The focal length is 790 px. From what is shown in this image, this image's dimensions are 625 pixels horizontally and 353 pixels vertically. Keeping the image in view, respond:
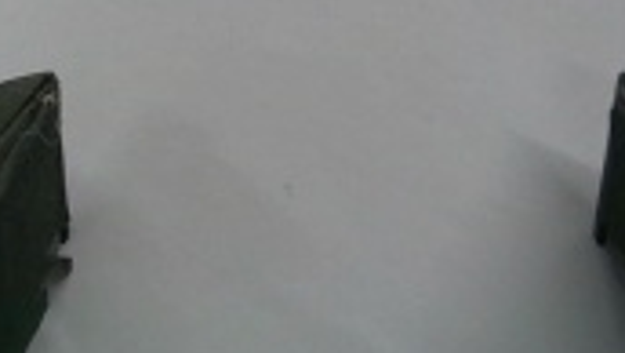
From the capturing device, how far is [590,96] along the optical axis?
0.121m

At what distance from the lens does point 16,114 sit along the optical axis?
79 millimetres

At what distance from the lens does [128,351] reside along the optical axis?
10.3cm

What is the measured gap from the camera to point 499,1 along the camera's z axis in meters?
0.126

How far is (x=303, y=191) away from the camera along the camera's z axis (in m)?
0.112

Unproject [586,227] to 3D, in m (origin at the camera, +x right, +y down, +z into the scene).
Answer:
(0.038, 0.007, 0.113)

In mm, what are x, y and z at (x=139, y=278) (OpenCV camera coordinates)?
(-23, 13, 107)

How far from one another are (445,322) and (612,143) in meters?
0.032

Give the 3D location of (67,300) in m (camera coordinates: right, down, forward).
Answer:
(-0.032, 0.016, 0.105)

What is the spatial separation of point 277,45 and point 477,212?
0.127ft

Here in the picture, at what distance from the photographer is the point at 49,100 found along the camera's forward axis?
3.35 inches

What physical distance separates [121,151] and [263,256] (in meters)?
0.026

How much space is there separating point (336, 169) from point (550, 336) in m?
0.036

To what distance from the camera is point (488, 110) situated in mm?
119

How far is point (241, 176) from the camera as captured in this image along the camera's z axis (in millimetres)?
112

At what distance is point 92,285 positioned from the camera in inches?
4.16

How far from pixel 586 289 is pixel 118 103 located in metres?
0.070
